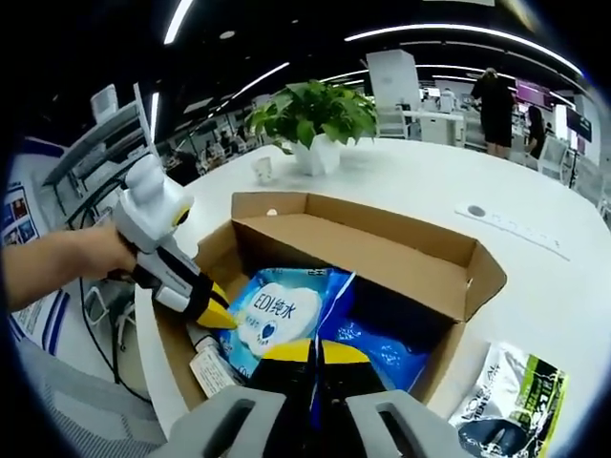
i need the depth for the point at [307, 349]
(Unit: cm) around 9.1 cm
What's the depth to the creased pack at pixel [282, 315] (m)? around 0.153 m
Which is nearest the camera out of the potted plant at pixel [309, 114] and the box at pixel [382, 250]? the box
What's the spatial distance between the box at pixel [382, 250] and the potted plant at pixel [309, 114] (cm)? around 42.3 cm
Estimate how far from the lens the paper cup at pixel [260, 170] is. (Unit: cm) around 62.5 cm
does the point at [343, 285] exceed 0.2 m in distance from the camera no
